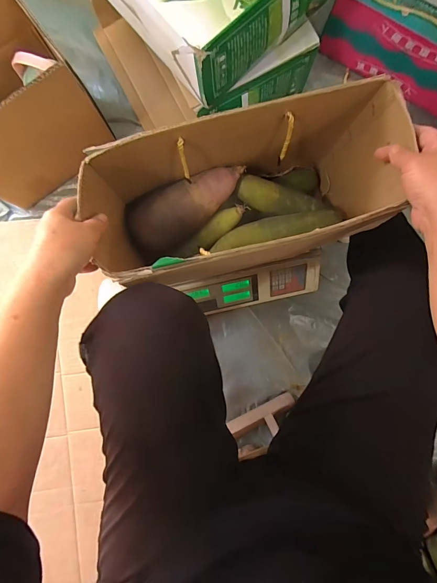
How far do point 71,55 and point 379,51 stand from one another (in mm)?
660

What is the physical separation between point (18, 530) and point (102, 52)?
34.56 inches

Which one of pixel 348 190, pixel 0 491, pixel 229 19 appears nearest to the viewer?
pixel 0 491

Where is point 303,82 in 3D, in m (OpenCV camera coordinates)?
(0.178, -0.439, 0.670)

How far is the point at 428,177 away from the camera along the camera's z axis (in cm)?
31.6

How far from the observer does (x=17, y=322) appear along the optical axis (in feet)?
0.847

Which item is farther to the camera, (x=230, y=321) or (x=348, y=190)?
(x=230, y=321)

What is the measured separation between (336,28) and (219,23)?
0.382m

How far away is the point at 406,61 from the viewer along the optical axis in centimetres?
64.8

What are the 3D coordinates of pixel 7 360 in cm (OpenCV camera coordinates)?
(-16.3, 5.4, 24.6)

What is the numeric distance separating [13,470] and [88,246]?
0.654 ft

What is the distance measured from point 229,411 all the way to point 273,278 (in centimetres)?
30.9

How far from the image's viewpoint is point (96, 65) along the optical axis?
72.2cm

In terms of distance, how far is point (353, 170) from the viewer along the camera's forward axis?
0.486 m

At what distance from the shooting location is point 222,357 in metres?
0.708

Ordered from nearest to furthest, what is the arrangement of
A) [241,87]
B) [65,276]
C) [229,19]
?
1. [65,276]
2. [229,19]
3. [241,87]

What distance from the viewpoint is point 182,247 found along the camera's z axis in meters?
0.511

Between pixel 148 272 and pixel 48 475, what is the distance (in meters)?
0.603

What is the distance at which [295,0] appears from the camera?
0.475m

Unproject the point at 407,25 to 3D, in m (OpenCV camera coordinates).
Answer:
(0.352, -0.495, 0.595)

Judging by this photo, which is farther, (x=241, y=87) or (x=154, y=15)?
(x=241, y=87)

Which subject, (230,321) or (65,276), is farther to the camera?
(230,321)

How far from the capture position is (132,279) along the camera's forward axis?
1.149 feet
